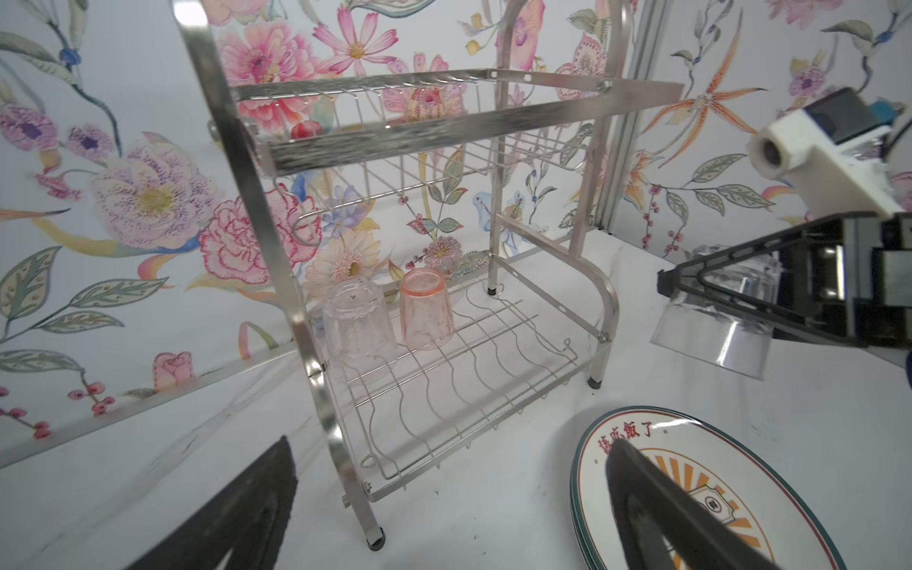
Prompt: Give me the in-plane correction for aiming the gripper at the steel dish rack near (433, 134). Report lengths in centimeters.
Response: You'd go 0.6 centimetres left and 7.6 centimetres up.

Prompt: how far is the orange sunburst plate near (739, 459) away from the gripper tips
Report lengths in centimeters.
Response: About 38.5 centimetres from the orange sunburst plate near (739, 459).

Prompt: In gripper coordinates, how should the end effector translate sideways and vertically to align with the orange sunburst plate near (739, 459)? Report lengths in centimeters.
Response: Aligning the claw with the orange sunburst plate near (739, 459) in the gripper's frame takes 29.0 centimetres right and 20.8 centimetres down.

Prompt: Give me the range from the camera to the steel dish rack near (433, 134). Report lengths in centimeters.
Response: Estimated at 15.1 centimetres.

